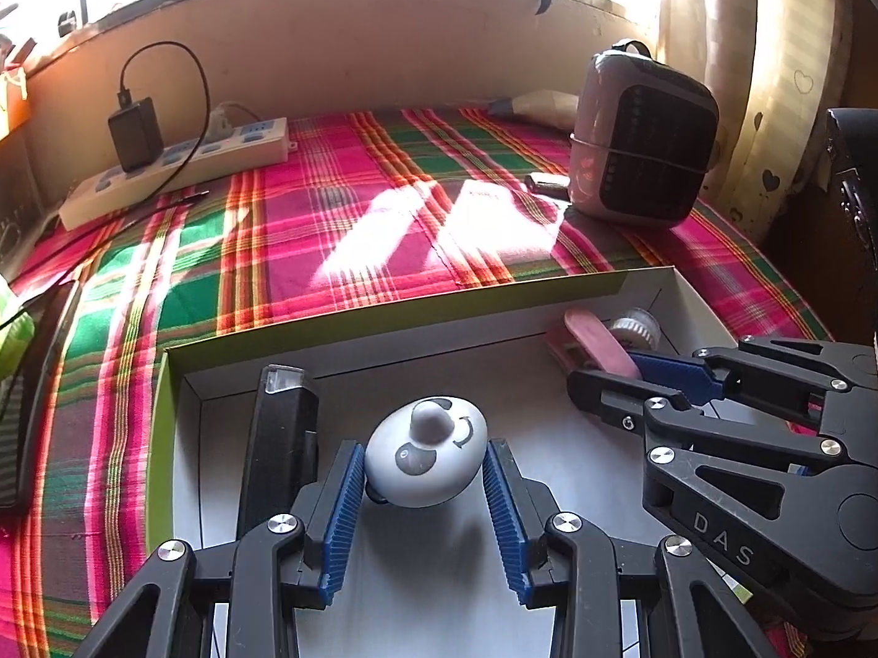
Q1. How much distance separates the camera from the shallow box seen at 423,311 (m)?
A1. approximately 0.142 m

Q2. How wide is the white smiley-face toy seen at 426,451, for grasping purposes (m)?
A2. approximately 0.036 m

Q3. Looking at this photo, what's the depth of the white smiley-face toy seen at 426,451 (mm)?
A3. approximately 108 mm

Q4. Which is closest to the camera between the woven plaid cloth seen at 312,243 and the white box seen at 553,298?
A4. the white box

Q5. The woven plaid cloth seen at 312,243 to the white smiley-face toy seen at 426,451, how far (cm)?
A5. approximately 15.6 cm

